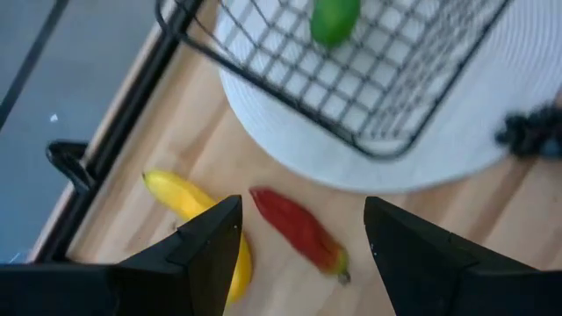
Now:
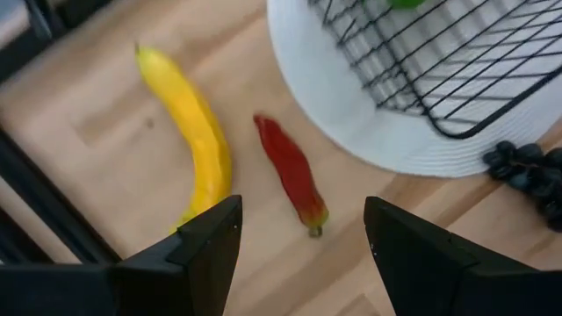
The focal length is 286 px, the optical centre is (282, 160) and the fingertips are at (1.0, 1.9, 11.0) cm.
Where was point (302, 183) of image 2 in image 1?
[308, 238]
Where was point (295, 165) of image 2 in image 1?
[296, 223]
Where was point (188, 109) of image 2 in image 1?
[190, 208]
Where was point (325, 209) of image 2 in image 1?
[342, 252]
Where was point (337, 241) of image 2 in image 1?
[372, 284]
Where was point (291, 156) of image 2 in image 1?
[292, 214]
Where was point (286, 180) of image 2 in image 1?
[294, 239]
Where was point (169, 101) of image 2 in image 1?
[176, 208]
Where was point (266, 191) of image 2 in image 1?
[282, 261]
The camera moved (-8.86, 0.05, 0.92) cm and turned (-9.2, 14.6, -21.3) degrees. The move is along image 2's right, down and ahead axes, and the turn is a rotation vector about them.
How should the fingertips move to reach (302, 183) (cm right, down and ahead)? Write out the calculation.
Same point in image 1: (308, 238)
Lens distortion: small
Corrected for the turn = (308, 238) rotated by (9.2, -14.6, 21.3) degrees = (215, 183)
Shift in x = 215 - 302 = -87 px
Pixels from centre = 215 - 282 = -67 px
Depth = (focal length * move right - pixels from centre * move ahead) / shift = (286 * (-8.86) - (-67) * 0.92) / (-87) = (-2533.96 - (-61.64)) / (-87) = -2472.32 / (-87) = 28.4 cm
Right of the camera = (x - centre x) * depth / focal length = (302 - 282) * 28.4 / 286 = 2.0 cm
Down from the camera = (y - centre y) * depth / focal length = (183 - 160) * 28.4 / 286 = 2.3 cm
From the fingertips = (right, down, depth) - fingertips = (2.0, 2.3, 28.4) - (1.0, 1.9, 11.0) = (1.0, 0.4, 17.4) cm
Between the fingers? no
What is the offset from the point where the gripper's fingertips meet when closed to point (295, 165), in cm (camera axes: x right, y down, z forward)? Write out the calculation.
Same point in image 1: (296, 223)
Lens distortion: small
Corrected for the turn = (296, 223) rotated by (9.2, -14.6, 21.3) degrees = (209, 165)
Shift in x = 209 - 295 = -86 px
Pixels from centre = 209 - 282 = -73 px
Depth = (focal length * move right - pixels from centre * move ahead) / shift = (286 * (-8.86) - (-73) * 0.92) / (-86) = (-2533.96 - (-67.16)) / (-86) = -2466.8 / (-86) = 28.7 cm
Right of the camera = (x - centre x) * depth / focal length = (295 - 282) * 28.7 / 286 = 1.3 cm
Down from the camera = (y - centre y) * depth / focal length = (165 - 160) * 28.7 / 286 = 0.5 cm
From the fingertips = (right, down, depth) - fingertips = (1.3, 0.5, 28.7) - (1.0, 1.9, 11.0) = (0.3, -1.4, 17.7) cm
Between the fingers? no
